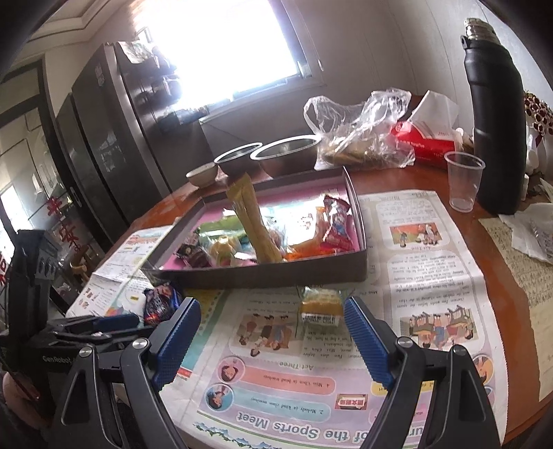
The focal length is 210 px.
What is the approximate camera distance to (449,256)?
17.4cm

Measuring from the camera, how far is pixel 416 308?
0.151 metres

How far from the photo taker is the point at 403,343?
6.8 centimetres

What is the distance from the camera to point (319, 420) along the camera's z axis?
108 mm

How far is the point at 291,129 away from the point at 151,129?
2.906 ft

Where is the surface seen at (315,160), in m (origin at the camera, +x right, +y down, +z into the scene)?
(0.094, -0.187, 0.454)

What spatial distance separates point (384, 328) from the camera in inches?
3.19

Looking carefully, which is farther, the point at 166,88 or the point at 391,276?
the point at 166,88

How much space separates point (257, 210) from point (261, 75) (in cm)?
146.4

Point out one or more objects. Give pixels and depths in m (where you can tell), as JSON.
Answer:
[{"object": "red tissue box", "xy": [425, 145], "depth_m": 0.321}, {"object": "tray", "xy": [263, 276], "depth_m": 0.216}, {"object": "small yellow wrapped cake", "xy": [320, 304], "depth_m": 0.162}, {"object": "blue packet", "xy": [161, 301], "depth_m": 0.225}, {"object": "black flask", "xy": [494, 117]}, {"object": "clear cup", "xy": [463, 180]}]

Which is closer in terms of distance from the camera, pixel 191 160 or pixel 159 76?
pixel 159 76

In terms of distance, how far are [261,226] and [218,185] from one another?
0.465 m

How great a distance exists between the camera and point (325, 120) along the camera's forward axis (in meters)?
0.423

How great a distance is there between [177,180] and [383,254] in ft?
3.927

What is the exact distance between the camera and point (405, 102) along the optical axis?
247 mm

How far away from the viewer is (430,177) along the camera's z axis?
31.0 centimetres

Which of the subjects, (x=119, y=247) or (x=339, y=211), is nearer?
(x=339, y=211)

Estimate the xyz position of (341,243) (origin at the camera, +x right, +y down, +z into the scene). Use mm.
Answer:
(65, 2, 198)
